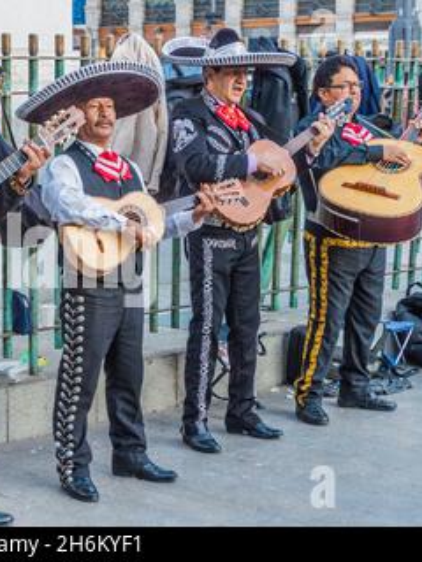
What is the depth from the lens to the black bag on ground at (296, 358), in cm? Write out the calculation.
Edge pixels: (297, 325), (291, 385)
Physical size across the view ≈ 36.7 cm
Apparent size = √((297 − 291)² + (385 − 325)²) = 60 px
Focal length ≈ 1220 px
Distance = focal length × physical size / apparent size = 1220 × 36.7 / 60 = 746.2 cm
